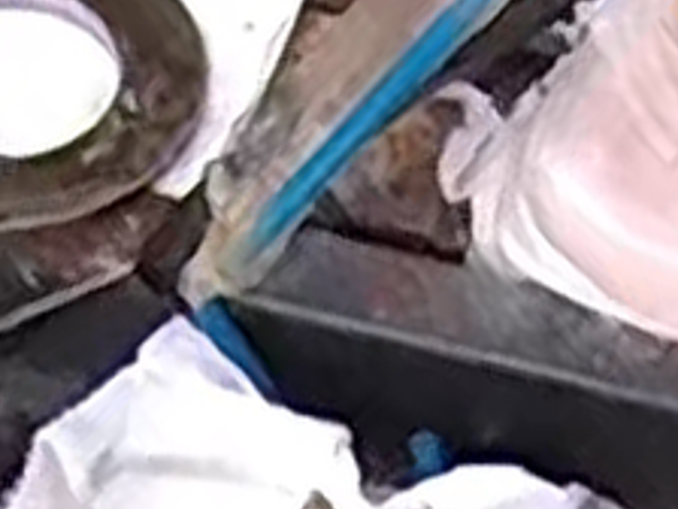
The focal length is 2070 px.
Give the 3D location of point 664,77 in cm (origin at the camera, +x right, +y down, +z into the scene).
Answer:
(6.0, -3.3, 38.2)

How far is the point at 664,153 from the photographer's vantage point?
39.0cm

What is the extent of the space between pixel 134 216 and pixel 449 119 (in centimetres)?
7.5

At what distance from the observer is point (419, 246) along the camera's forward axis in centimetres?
44.5

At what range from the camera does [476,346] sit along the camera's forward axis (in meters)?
0.430

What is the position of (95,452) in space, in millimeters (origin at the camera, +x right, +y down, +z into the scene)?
(-51, 42, 441)

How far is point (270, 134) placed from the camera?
0.417 metres

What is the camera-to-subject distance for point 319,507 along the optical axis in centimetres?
39.3

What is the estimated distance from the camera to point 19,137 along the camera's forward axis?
17.76 inches

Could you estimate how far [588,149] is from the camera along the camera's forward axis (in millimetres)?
410

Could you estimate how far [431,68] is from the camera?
0.397m

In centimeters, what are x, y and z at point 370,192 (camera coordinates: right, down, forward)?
(0.7, -1.4, 45.5)

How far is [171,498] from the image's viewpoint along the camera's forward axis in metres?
0.431
